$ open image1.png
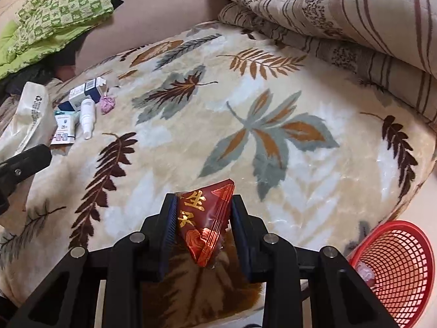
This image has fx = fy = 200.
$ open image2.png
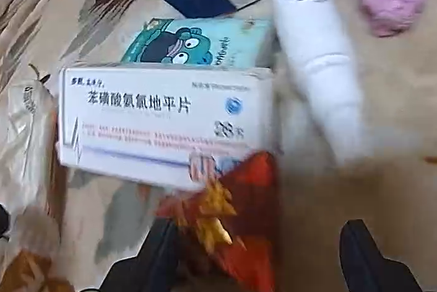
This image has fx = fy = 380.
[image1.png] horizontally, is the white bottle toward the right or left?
left
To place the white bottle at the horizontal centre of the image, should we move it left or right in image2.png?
left
